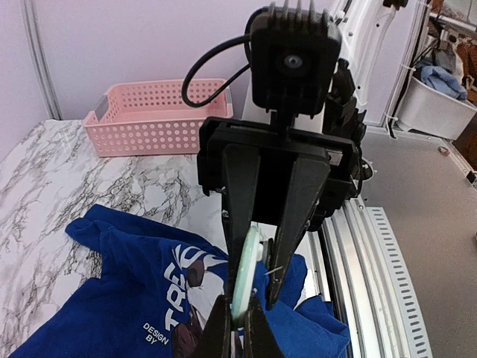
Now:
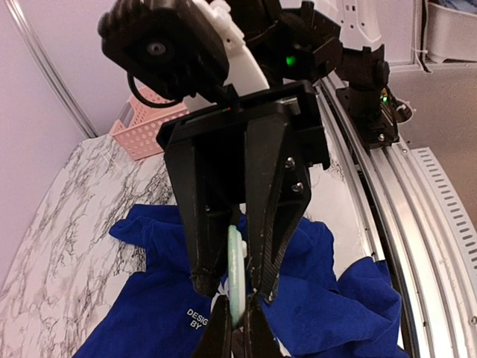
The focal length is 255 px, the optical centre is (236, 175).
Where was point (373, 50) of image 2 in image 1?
[359, 112]
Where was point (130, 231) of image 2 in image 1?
[87, 234]
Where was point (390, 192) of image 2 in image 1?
[342, 241]
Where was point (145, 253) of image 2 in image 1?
[101, 259]
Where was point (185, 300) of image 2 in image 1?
[141, 313]
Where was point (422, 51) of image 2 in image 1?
[392, 117]
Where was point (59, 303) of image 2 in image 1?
[0, 292]
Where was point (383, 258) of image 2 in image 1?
[329, 300]
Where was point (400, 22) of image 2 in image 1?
[381, 88]
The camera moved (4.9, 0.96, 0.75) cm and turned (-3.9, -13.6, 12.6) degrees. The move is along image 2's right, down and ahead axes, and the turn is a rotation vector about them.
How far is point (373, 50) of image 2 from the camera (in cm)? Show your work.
Same point in image 1: (359, 112)
Lens distortion: too large to triangulate
Depth by eye ≈ 31.1 cm
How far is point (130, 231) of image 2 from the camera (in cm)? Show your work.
Same point in image 1: (87, 234)
Lens distortion: too large to triangulate
Depth by eye ≈ 35.3 cm
